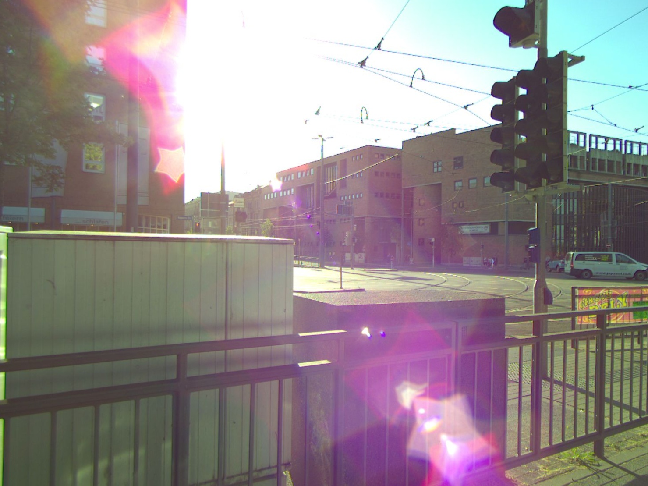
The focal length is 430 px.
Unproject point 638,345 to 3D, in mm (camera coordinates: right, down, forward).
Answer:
(5121, 1610, 6985)

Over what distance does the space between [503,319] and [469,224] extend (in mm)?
59641

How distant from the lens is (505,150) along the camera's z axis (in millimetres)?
5298

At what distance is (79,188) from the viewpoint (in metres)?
25.0

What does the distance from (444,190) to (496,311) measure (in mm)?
61664

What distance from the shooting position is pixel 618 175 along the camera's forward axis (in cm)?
7056

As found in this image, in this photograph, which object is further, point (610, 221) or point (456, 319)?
point (610, 221)

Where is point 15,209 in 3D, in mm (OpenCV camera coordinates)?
(-16552, -1722, 23235)

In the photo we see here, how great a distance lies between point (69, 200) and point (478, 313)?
77.0 feet

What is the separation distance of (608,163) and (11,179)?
3210 inches

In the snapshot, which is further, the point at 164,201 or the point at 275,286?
the point at 164,201

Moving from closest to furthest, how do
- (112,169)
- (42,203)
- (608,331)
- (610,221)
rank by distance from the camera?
(608,331), (112,169), (42,203), (610,221)

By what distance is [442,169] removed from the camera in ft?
232

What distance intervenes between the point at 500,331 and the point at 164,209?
23.3m

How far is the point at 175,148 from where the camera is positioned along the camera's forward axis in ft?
90.2

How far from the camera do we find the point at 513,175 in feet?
17.1

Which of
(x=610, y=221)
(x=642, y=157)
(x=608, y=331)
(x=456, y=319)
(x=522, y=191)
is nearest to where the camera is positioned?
(x=522, y=191)

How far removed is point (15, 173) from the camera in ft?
77.1

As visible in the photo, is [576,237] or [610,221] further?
[576,237]

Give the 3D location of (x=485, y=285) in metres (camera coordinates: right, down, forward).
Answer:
(7.28, 1.87, 19.40)

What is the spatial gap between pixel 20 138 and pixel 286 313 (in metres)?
7.92

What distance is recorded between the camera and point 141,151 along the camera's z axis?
22271 millimetres

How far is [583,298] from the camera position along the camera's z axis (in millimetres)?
7223
